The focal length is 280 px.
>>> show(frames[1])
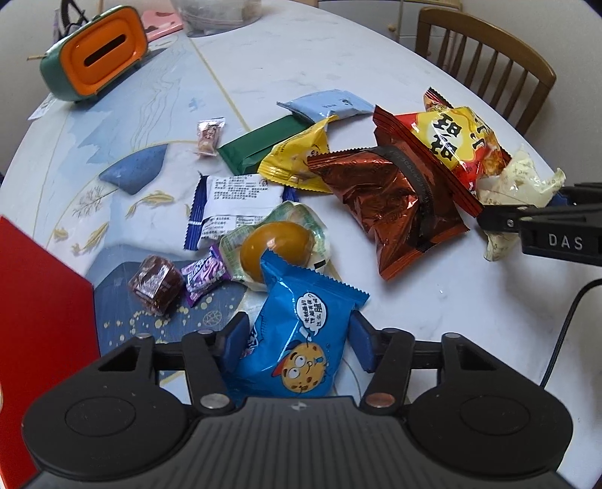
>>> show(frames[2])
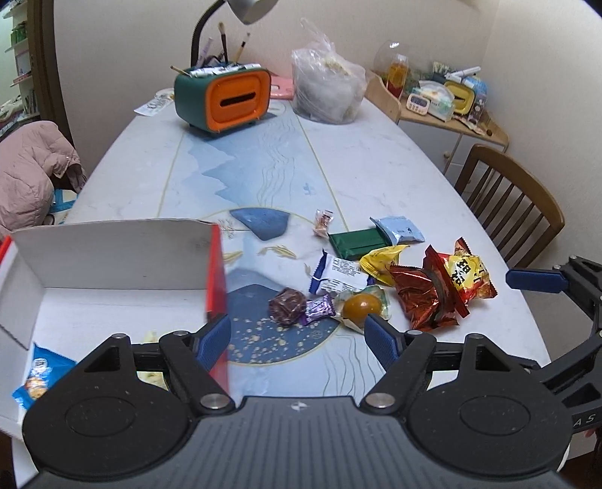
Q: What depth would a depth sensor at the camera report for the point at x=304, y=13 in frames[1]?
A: Close to 18.8 inches.
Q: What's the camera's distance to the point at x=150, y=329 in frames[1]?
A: Roughly 6.8 inches from the viewpoint.
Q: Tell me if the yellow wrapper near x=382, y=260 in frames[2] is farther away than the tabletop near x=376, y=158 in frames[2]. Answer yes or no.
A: no
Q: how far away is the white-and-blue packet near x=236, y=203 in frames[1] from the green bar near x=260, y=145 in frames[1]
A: 2.8 inches
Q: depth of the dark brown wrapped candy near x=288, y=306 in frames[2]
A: Estimated at 11.8 inches.
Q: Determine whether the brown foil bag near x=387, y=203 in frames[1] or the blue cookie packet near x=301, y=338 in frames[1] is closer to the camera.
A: Closer: the blue cookie packet
